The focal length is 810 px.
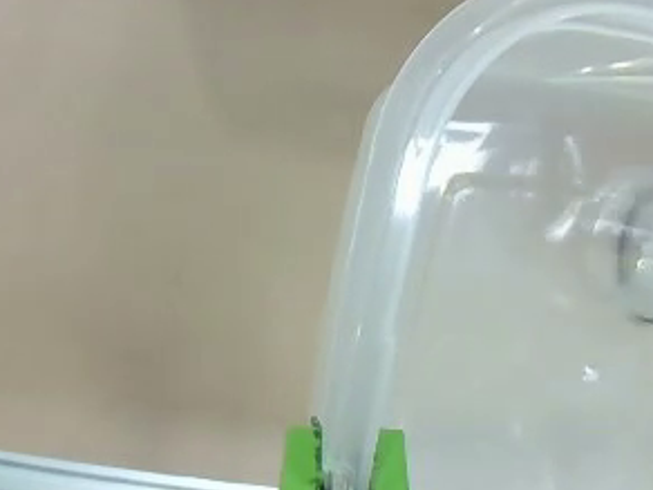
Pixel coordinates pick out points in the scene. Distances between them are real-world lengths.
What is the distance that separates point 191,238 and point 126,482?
0.28m

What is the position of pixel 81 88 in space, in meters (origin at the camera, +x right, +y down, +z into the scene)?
(-0.106, -0.069, 0.339)

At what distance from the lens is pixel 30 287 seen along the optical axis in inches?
14.38

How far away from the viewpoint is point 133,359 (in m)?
0.39

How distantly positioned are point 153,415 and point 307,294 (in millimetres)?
100

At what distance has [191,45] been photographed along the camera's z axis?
341 mm

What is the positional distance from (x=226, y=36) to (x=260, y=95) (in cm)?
3.0

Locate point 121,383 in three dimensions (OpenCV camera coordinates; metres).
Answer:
(-0.101, 0.068, 0.389)

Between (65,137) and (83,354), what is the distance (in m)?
0.11

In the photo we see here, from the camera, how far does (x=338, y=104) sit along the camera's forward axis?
14.11 inches

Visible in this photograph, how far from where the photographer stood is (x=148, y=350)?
0.39 metres

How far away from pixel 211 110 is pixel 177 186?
0.124 ft

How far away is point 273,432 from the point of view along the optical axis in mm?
410

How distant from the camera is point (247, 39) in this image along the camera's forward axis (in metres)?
0.34

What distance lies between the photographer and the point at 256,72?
0.35m

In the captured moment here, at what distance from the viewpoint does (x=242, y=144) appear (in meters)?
0.36

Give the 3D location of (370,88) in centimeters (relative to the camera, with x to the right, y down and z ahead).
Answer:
(2.0, -7.0, 35.8)
